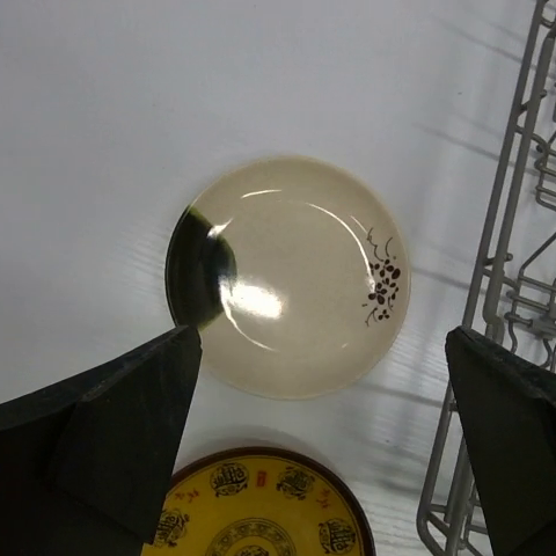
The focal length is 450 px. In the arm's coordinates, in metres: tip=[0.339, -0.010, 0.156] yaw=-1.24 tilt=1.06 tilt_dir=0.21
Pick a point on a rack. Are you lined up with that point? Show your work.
Rack: at (502, 232)
Going straight down, the gripper lands at: (284, 345)
Gap right in the picture ≈ 0.105 m
Gap up in the picture ≈ 0.056 m
Picture right, in the arm's axes = (cos(yaw), sin(yaw)) = (cos(-1.24), sin(-1.24)) = (0.325, -0.946)
Picture up, in the arm's axes = (-sin(yaw), cos(yaw)) = (0.946, 0.325)
Move = gap right × picture right + gap up × picture up = 0.105 × (0.325, -0.946) + 0.056 × (0.946, 0.325) = (0.087, -0.081) m
Goal = tip + move = (0.339, -0.010) + (0.087, -0.081) = (0.426, -0.091) m
Distance to move = √(0.087² + (-0.081)²) = 0.119 m
Lined up (within 0.02 m)? 0.119 ≥ 0.02, so no
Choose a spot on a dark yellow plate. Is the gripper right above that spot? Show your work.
Dark yellow plate: at (255, 520)
Going straight down, the gripper lands at: (284, 345)
Gap right in the picture ≈ -0.016 m
Gap up in the picture ≈ -0.105 m
Picture right, in the arm's axes = (cos(yaw), sin(yaw)) = (cos(-1.24), sin(-1.24)) = (0.325, -0.946)
Picture up, in the arm's axes = (-sin(yaw), cos(yaw)) = (0.946, 0.325)
Move = gap right × picture right + gap up × picture up = -0.016 × (0.325, -0.946) + (-0.105) × (0.946, 0.325) = (-0.105, -0.019) m
Goal = tip + move = (0.339, -0.010) + (-0.105, -0.019) = (0.234, -0.029) m
Distance to move = √((-0.105)² + (-0.019)²) = 0.107 m
Lined up (within 0.02 m)? 0.107 ≥ 0.02, so no
